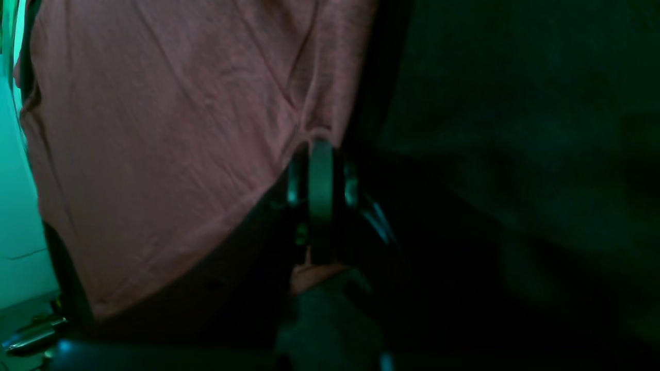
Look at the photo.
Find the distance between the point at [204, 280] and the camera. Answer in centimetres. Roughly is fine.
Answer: Roughly 6 cm.
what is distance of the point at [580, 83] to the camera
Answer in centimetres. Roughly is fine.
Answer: Roughly 8 cm.
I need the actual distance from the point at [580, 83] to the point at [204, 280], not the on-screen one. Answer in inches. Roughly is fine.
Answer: Roughly 4 in.
